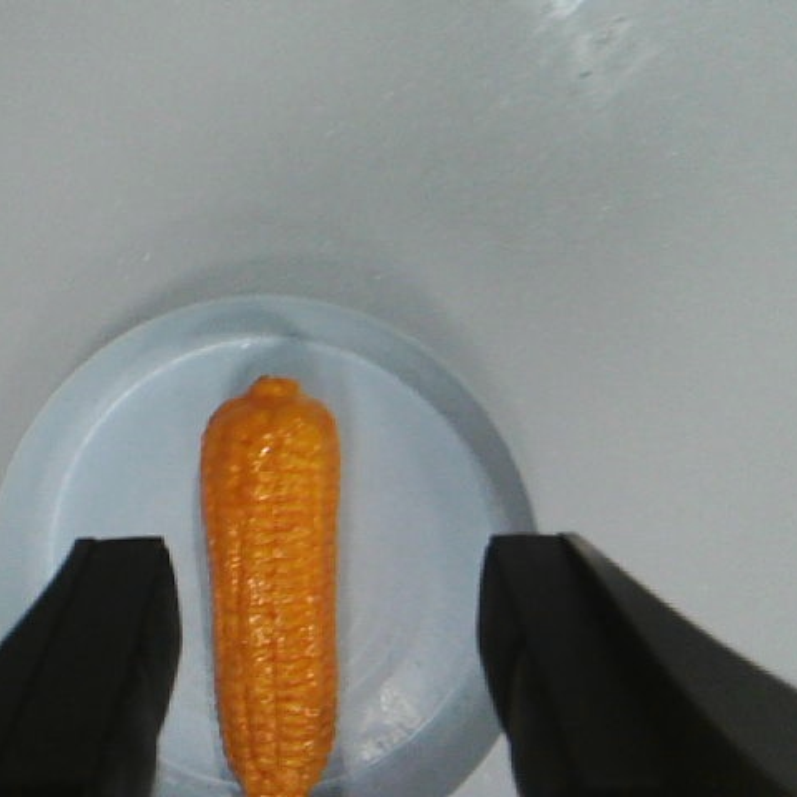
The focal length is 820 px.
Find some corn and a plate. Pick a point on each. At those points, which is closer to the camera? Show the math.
Corn: at (271, 447), depth ≈ 23.9 cm
Plate: at (105, 465), depth ≈ 28.7 cm
Compare the depths: 23.9 < 28.7
Closer: corn
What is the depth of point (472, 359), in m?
0.278
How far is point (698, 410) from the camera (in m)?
0.274
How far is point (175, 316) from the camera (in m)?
0.270
